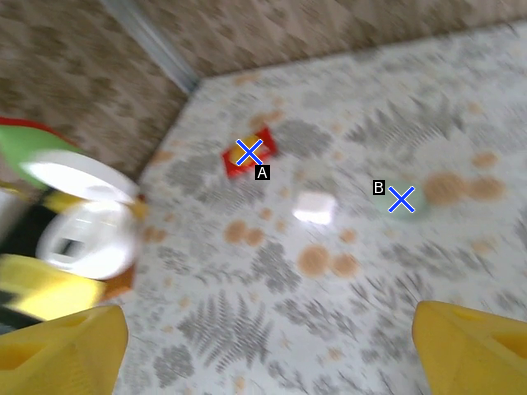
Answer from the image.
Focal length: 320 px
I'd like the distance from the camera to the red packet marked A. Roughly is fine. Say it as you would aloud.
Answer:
fifty-six centimetres
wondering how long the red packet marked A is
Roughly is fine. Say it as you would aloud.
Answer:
ten centimetres
